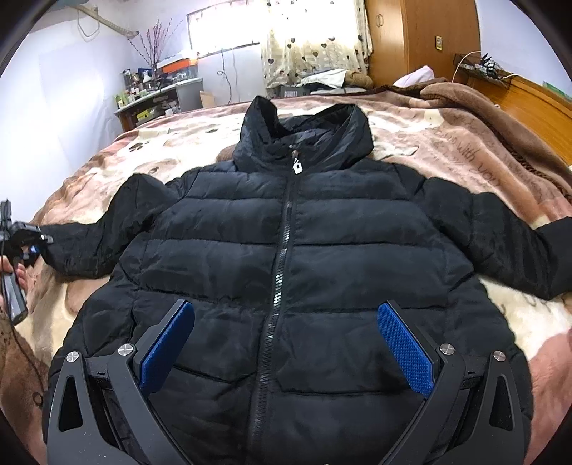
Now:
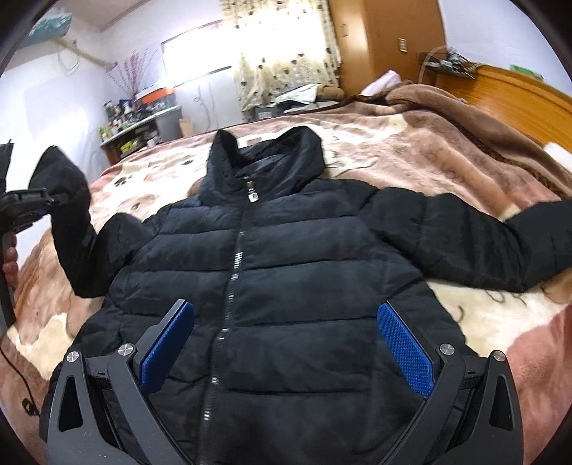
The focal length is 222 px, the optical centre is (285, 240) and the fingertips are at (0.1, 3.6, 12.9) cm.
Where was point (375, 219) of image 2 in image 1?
[429, 207]
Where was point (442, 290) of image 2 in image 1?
[490, 287]
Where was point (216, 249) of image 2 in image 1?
[259, 220]
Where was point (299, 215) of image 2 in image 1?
[352, 192]
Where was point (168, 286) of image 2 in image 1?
[198, 258]
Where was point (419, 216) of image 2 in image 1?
[469, 210]
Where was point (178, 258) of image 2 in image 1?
[211, 226]
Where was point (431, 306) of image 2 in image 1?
[486, 300]
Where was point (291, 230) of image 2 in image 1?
[345, 206]
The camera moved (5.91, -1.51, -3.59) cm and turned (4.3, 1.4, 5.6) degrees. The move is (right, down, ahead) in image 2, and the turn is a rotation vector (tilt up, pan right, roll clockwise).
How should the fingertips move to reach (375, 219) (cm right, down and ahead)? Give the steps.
Match in image 1: (429, 207)
Lens distortion: too large to triangulate
Depth by eye ≈ 29.7 cm
Right of the camera ≈ 12.9 cm
Down from the camera ≈ -3.0 cm
From the fingertips = (right, down, depth) - fingertips = (12.9, -3.0, 29.7) - (0.1, 3.6, 12.9) = (12.8, -6.6, 16.8) cm
Is that point where the fingertips would close? no
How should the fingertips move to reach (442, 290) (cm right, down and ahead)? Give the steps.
Match in image 1: (490, 287)
Lens distortion: too large to triangulate
Depth by eye ≈ 22.4 cm
Right of the camera ≈ 19.9 cm
Down from the camera ≈ 6.4 cm
From the fingertips = (right, down, depth) - fingertips = (19.9, 6.4, 22.4) - (0.1, 3.6, 12.9) = (19.8, 2.8, 9.5) cm
Is that point where the fingertips would close? no
